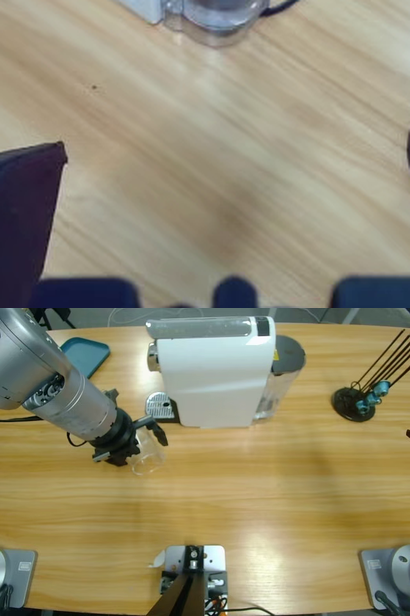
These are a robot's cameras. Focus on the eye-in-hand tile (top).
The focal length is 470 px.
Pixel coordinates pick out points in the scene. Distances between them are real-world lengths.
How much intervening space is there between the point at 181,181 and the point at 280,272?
101 millimetres

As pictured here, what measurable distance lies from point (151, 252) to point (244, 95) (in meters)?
0.147

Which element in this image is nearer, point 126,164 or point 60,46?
point 126,164

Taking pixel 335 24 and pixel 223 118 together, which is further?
pixel 335 24

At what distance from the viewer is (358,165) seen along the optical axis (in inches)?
14.55

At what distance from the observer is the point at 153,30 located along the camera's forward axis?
40.2cm

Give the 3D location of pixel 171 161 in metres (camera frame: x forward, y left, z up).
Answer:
(0.365, 0.025, -0.006)

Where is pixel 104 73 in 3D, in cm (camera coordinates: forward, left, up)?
(38.7, 8.1, 6.6)

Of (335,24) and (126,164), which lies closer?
(126,164)

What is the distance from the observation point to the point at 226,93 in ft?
1.265

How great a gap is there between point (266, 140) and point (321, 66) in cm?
8.5

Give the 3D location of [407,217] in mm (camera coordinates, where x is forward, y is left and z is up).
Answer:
(357, -159, -50)

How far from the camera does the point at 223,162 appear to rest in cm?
36.6

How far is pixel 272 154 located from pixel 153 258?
122mm

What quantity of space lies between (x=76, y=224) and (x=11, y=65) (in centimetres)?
14.1

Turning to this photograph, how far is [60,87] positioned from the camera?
0.381 meters

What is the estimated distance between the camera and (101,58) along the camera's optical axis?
1.283 feet

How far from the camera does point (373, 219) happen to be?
0.356 meters

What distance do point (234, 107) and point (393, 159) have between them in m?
0.136

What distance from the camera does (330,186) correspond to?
0.363 meters

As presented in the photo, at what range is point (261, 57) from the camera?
0.398 meters
